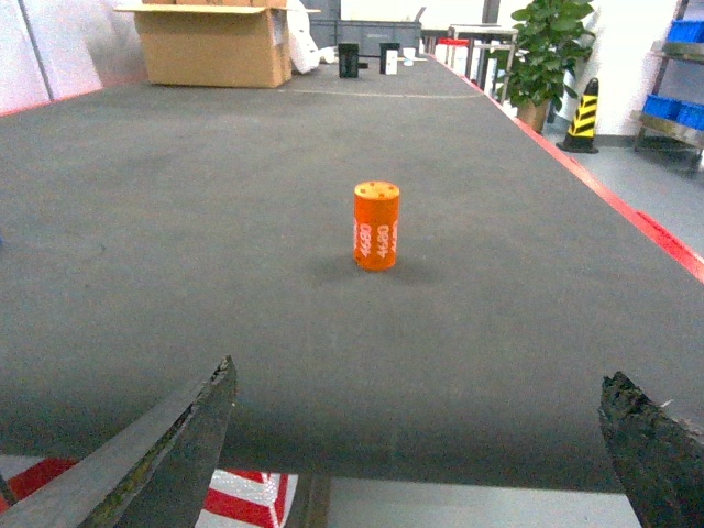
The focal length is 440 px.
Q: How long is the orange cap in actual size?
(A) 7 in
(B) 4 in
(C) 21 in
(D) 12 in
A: B
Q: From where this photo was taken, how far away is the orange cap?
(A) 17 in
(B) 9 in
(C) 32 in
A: A
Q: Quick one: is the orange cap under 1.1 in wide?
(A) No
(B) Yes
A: A
